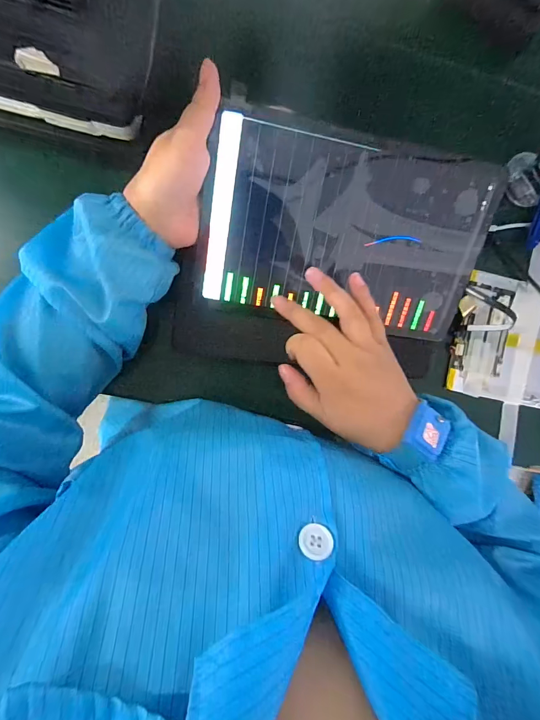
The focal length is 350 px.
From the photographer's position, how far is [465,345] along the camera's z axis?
1.193ft

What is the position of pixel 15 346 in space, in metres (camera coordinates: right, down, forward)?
(-0.177, -0.009, 0.243)

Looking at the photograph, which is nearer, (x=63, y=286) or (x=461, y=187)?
(x=63, y=286)

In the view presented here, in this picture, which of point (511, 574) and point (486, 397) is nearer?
point (511, 574)

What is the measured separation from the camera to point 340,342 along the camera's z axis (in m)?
0.254

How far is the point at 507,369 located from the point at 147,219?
14.99 inches

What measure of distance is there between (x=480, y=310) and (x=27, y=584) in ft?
1.376

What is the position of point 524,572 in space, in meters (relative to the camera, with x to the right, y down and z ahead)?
(0.203, 0.169, 0.278)

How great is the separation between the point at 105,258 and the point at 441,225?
26.7cm

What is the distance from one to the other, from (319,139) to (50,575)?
319 millimetres

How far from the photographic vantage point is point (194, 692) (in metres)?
0.135

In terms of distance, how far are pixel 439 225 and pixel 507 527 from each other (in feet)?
0.852

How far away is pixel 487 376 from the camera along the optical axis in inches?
14.60

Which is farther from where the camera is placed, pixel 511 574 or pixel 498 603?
pixel 511 574

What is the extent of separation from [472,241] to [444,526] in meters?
0.235

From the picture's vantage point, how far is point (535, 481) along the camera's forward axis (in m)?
0.808

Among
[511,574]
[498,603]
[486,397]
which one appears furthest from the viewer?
[486,397]

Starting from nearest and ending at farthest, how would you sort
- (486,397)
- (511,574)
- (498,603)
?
(498,603) < (511,574) < (486,397)

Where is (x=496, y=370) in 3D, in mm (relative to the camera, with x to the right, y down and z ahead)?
(242, 12, 374)

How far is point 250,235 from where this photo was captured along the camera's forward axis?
0.935 feet

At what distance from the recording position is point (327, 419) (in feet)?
0.887

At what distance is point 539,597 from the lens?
262 mm

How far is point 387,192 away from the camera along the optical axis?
0.283m
